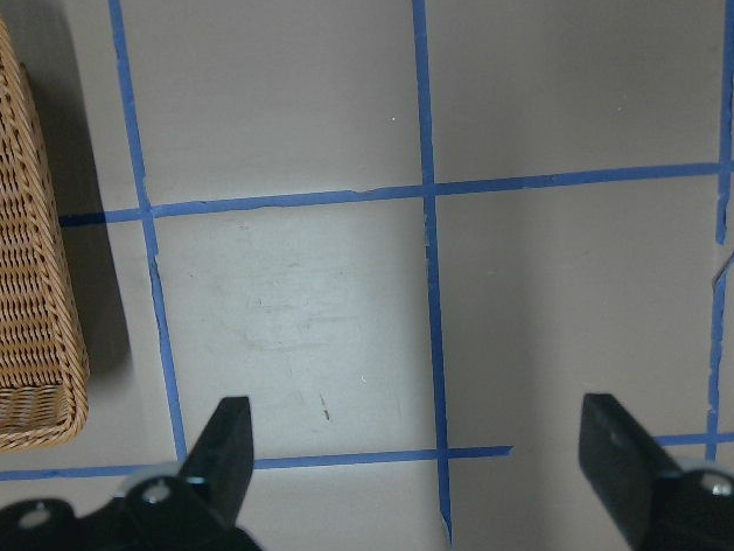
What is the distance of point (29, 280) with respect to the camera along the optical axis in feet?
1.52

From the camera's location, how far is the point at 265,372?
493 mm

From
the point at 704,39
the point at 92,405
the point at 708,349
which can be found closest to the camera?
the point at 704,39

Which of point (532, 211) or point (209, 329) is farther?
point (209, 329)

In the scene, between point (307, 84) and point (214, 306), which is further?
point (214, 306)

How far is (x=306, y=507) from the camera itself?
1.698 feet

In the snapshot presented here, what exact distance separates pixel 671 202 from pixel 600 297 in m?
0.10

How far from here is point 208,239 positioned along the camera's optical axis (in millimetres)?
472

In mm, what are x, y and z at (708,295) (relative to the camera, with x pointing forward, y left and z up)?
(459, -291, -17)

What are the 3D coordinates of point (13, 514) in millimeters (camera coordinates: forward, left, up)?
(93, 60, -40)

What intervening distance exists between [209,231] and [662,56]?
1.294 feet

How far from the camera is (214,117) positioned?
1.483ft

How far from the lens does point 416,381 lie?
0.49m

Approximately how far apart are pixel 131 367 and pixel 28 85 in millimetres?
253

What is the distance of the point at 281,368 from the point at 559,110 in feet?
1.05

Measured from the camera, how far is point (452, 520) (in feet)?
1.68

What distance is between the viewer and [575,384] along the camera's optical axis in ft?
1.58

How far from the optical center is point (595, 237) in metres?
0.46

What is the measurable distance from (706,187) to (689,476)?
1.374 feet

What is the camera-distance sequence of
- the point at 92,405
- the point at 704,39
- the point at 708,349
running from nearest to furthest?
the point at 704,39 → the point at 708,349 → the point at 92,405

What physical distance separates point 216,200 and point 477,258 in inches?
8.95

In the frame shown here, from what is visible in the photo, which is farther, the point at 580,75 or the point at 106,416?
the point at 106,416

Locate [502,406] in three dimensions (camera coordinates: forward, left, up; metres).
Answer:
(0.489, -0.121, -0.118)
